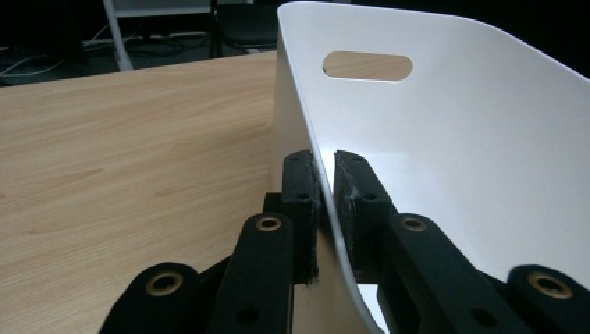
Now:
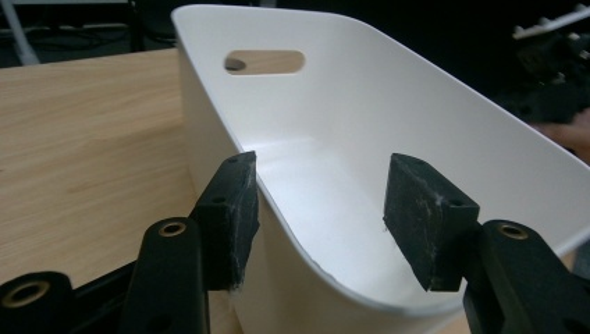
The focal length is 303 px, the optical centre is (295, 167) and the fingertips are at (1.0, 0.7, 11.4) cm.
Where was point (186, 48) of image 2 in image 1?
[286, 47]
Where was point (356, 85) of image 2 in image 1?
[465, 96]
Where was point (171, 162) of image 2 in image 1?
[254, 169]
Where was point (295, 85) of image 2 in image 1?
[396, 94]
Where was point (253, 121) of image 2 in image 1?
[343, 130]
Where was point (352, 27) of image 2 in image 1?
[474, 30]
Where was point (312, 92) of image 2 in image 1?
[410, 103]
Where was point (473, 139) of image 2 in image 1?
out of view
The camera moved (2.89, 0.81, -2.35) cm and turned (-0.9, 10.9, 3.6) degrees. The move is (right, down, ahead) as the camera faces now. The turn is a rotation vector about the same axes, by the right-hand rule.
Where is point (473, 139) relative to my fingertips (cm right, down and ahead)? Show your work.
Same point in image 1: out of view, so can't triangulate
Estimated depth ≈ 23.7 cm
Right of the camera ≈ 14.1 cm
Down from the camera ≈ -2.2 cm
Offset = (right, down, depth) - fingertips = (14.1, -2.2, 23.7) - (1.0, 0.7, 11.4) = (13.1, -2.9, 12.3) cm
Is that point where the fingertips would close? no
